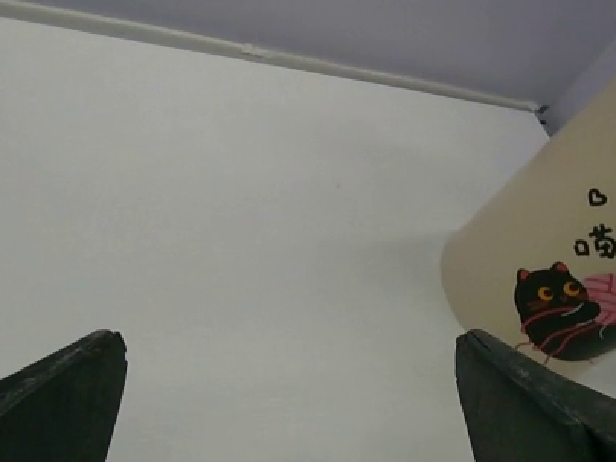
From the viewpoint of this photo, the surface at (x=75, y=363) is 11.9 cm away.
Looking through the camera, the surface at (x=99, y=375) is about 13.1 cm away.
Measured from the camera, the surface at (x=241, y=346) is 48.4 cm away.
